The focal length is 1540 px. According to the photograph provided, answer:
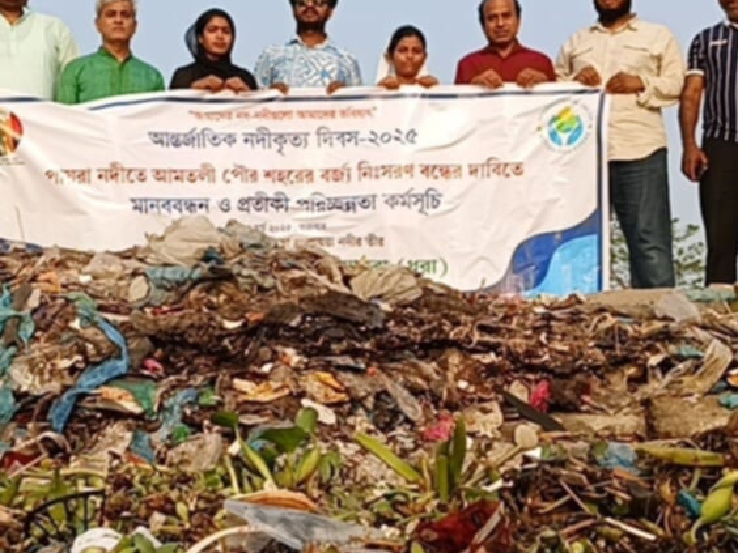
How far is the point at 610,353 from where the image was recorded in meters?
6.51

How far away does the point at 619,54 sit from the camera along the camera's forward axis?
835 centimetres

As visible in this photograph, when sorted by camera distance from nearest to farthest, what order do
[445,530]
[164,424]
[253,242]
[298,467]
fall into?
[445,530], [298,467], [164,424], [253,242]

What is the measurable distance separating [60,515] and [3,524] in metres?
0.17

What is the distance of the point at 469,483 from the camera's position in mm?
4216

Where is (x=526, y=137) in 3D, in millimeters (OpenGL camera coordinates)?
(845, 747, -8375)

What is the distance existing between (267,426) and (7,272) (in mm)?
1987

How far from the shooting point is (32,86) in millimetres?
8295

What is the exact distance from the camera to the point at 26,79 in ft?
27.1

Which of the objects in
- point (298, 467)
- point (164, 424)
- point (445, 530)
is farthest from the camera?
point (164, 424)

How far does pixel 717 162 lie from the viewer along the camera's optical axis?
812 centimetres

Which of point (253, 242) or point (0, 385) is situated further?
point (253, 242)

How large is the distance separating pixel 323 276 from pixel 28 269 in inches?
52.4

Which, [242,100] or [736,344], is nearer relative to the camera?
[736,344]

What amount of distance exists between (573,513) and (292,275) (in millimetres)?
3081

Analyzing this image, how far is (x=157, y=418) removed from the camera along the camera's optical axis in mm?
5680

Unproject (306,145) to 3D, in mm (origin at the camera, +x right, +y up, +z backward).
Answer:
(-336, 706, -8314)

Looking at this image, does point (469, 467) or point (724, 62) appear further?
point (724, 62)

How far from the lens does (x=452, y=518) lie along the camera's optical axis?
373cm

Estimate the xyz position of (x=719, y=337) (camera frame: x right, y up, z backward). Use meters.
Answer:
(1.48, -0.26, -6.66)

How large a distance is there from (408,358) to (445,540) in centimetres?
259

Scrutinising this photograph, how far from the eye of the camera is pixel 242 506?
3953mm

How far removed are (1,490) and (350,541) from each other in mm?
1107
